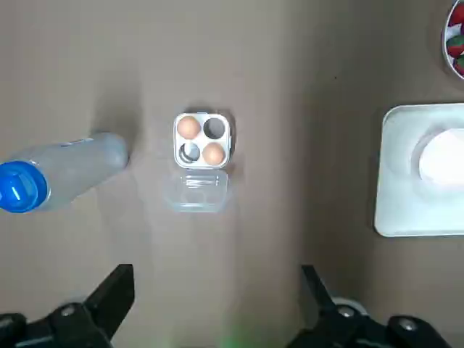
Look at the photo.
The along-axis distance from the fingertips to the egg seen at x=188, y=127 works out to 36 cm.
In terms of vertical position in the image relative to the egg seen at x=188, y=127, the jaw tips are further down.
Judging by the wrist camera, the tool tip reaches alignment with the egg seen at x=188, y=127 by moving up.
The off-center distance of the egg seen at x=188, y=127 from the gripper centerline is 8 cm left.
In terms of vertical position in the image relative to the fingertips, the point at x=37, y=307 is further down.
